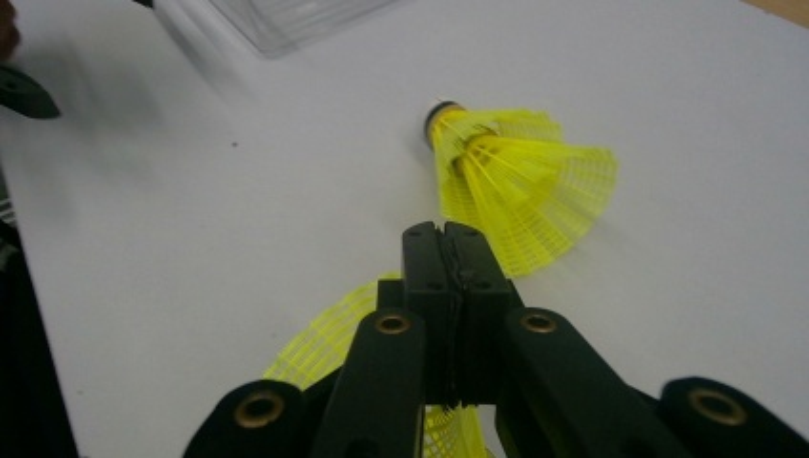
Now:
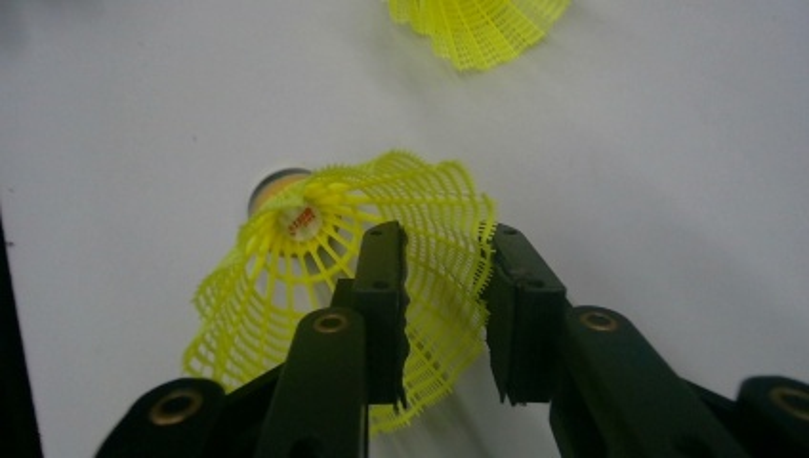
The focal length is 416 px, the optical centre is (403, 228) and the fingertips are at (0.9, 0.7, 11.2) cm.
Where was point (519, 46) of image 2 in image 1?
[554, 253]
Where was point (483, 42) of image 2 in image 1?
[526, 250]
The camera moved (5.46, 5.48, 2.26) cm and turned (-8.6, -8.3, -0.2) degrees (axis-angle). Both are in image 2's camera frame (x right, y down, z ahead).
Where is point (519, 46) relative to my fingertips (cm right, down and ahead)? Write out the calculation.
Same point in image 1: (554, 253)
Lens distortion: small
Without the rotation = (554, 253) rotated by (8.6, 8.3, 0.2) degrees = (627, 191)
Shift in y = 191 - 46 = 145 px
Pixels from centre = 191 - 228 = -37 px
Depth = (focal length * move down - pixels from centre * move ahead) / shift = (416 * 5.48 - (-37) * 2.26) / 145 = (2279.68 - (-83.62)) / 145 = 2363.3 / 145 = 16.3 cm
Right of the camera = (x - centre x) * depth / focal length = (519 - 403) * 16.3 / 416 = 4.5 cm
Down from the camera = (y - centre y) * depth / focal length = (46 - 228) * 16.3 / 416 = -7.1 cm
Offset = (right, down, depth) - fingertips = (4.5, -7.1, 16.3) - (0.9, 0.7, 11.2) = (3.6, -7.8, 5.1) cm
Between the fingers? no
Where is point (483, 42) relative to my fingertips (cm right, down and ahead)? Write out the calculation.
Same point in image 1: (526, 250)
Lens distortion: small
Without the rotation = (526, 250) rotated by (8.6, 8.3, 0.2) degrees = (596, 187)
Shift in y = 187 - 42 = 145 px
Pixels from centre = 187 - 228 = -41 px
Depth = (focal length * move down - pixels from centre * move ahead) / shift = (416 * 5.48 - (-41) * 2.26) / 145 = (2279.68 - (-92.66)) / 145 = 2372.34 / 145 = 16.4 cm
Right of the camera = (x - centre x) * depth / focal length = (483 - 403) * 16.4 / 416 = 3.2 cm
Down from the camera = (y - centre y) * depth / focal length = (42 - 228) * 16.4 / 416 = -7.3 cm
Offset = (right, down, depth) - fingertips = (3.2, -7.3, 16.4) - (0.9, 0.7, 11.2) = (2.3, -8.0, 5.2) cm
Between the fingers? no
